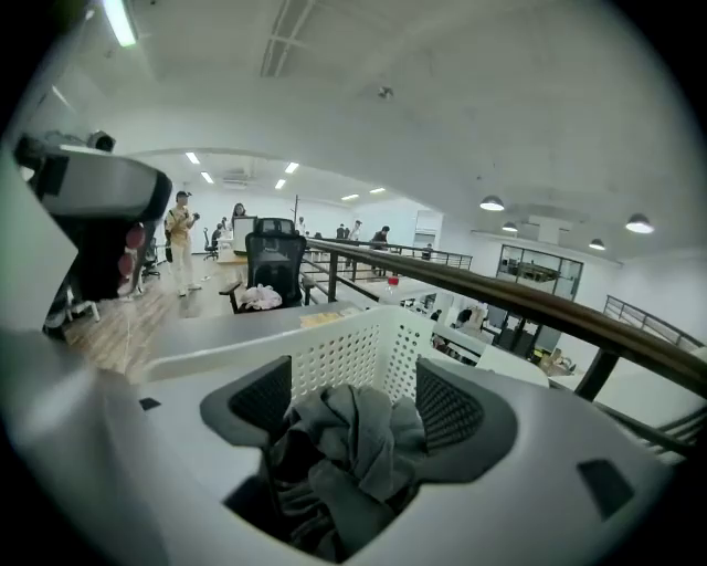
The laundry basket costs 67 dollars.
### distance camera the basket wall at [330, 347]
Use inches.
8.6 in

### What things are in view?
In view are a white basket, grey cloth, gripper fingers, a black office chair, a railing, ceiling lights, a bottle and several people.

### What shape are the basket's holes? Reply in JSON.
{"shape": "round"}

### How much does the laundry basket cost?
The laundry basket costs 67 dollars.

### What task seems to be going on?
The gripper seems to be handling dark grey cloth at a white basket.

